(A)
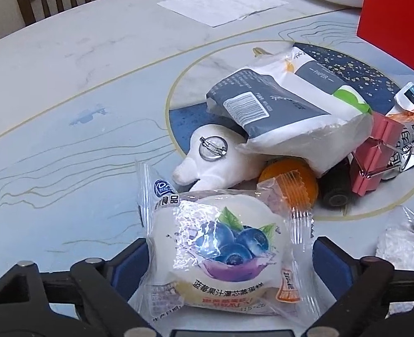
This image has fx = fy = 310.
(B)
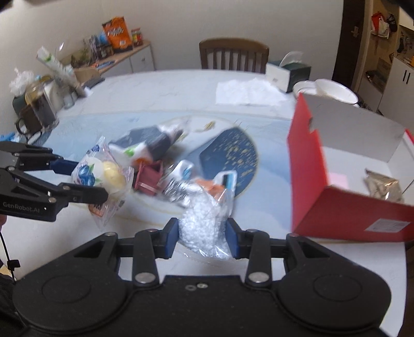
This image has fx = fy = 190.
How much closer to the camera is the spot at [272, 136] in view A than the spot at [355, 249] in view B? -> 5.4 cm.
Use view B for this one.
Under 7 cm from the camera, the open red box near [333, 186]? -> No.
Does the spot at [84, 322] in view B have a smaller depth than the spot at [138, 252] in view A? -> Yes.
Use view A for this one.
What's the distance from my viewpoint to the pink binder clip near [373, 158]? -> Approx. 17.3 cm.
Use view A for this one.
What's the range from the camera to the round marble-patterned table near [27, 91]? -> Approx. 30.8 cm.
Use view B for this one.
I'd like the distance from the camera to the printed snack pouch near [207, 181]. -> Approx. 29.7 cm.
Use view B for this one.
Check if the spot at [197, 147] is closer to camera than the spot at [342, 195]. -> No.
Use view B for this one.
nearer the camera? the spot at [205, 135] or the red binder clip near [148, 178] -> The red binder clip near [148, 178].
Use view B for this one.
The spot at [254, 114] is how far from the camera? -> Approx. 42.5 cm.
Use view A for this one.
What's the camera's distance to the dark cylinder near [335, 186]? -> Approx. 18.5 cm.
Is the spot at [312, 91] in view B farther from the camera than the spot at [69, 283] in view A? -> Yes.
